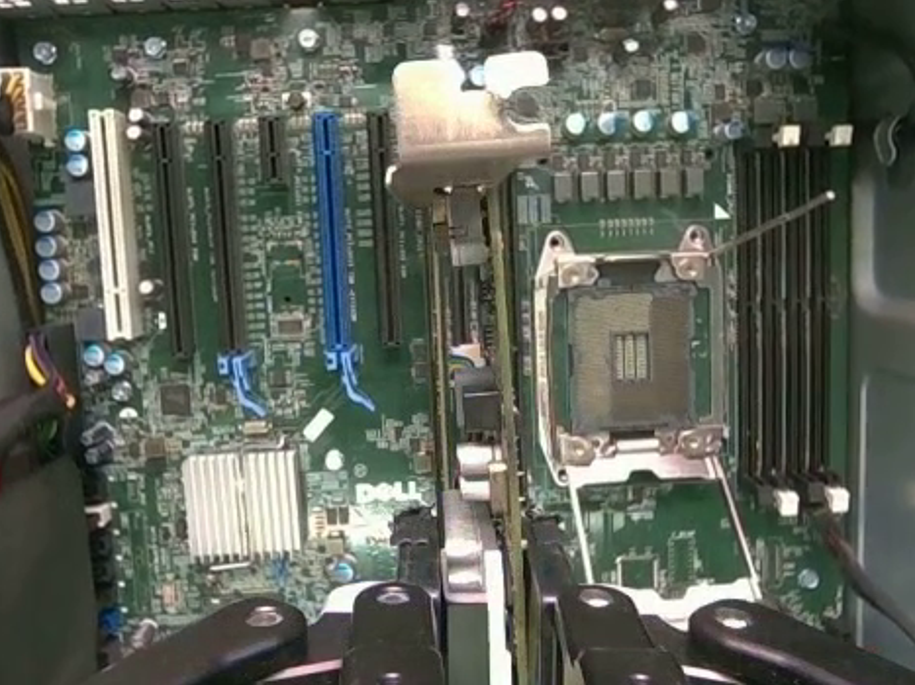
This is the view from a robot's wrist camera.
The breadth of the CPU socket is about 0.077 meters.
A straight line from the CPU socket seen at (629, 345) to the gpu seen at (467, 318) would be 0.066 meters long.
